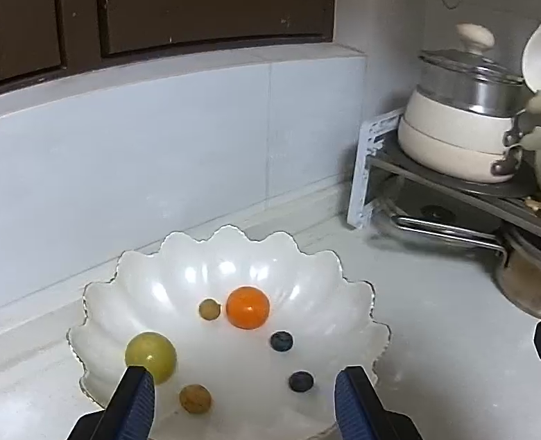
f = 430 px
1. When you look at this picture and think about how far things are from the camera, which would you say is nearer, the spot at (460,322) or the spot at (37,9)?
spot at (37,9)
2. How much more distant from the viewpoint is the spot at (538,288) than the spot at (12,351)? Give it in cm. Digits only.
8.6
3. Kindly provide the distance between the spot at (539,3) and the spot at (525,19). Give it in cm. Digits only.
3.3
4. The spot at (525,19) — depth? Give it in cm. Digits only.
43.7
